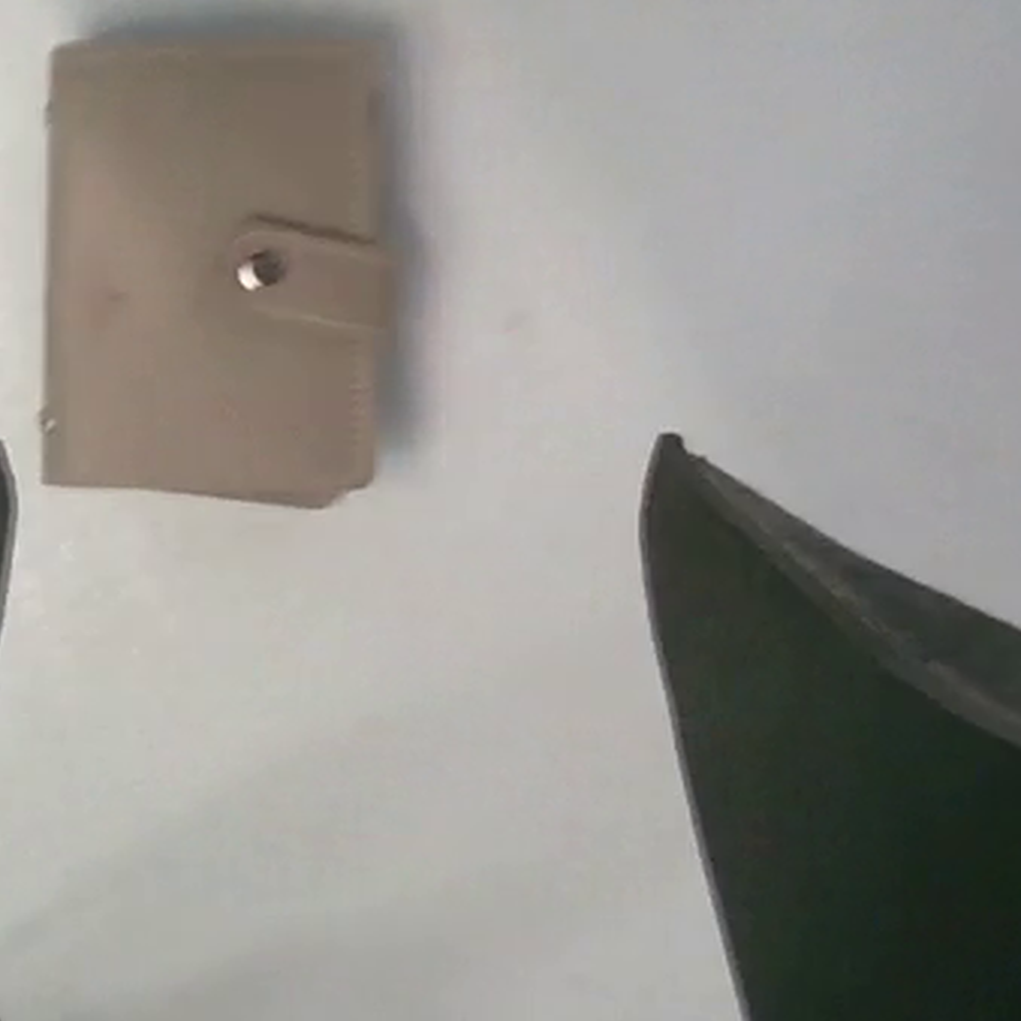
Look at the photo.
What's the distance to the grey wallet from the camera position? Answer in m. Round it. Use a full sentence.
The estimated depth of the grey wallet from the camera is 0.30 m.

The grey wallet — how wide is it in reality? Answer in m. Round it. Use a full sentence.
The real-world width of the grey wallet is close to 0.08 m.

